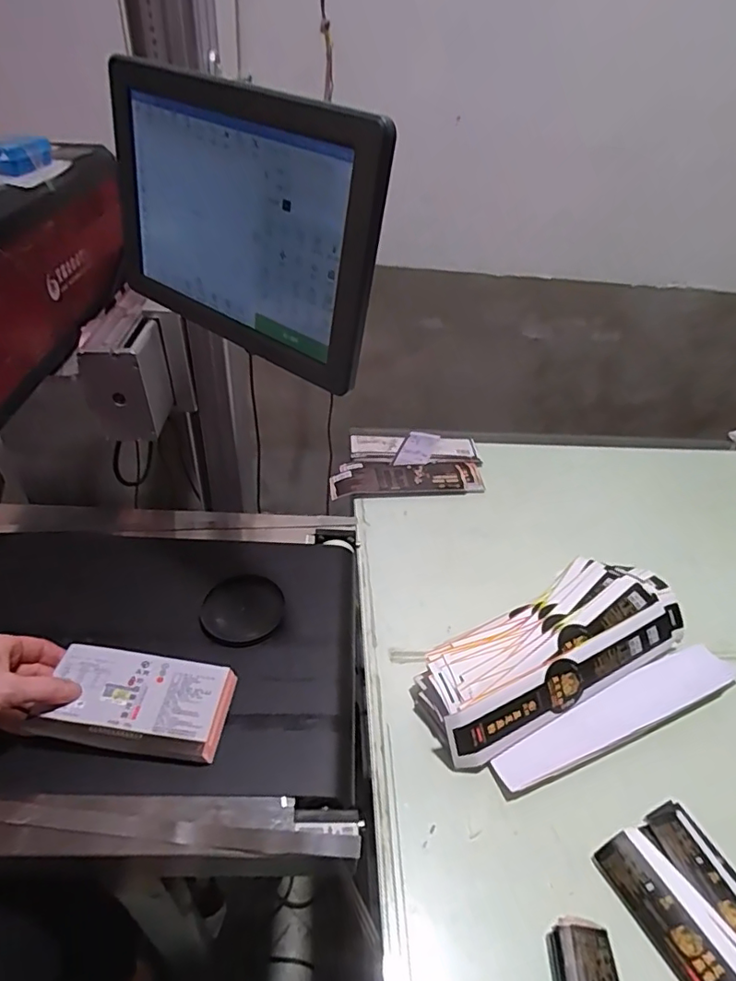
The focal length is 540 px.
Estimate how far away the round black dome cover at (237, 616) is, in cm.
59.3
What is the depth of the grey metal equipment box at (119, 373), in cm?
73.5
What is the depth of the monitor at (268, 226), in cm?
40.8
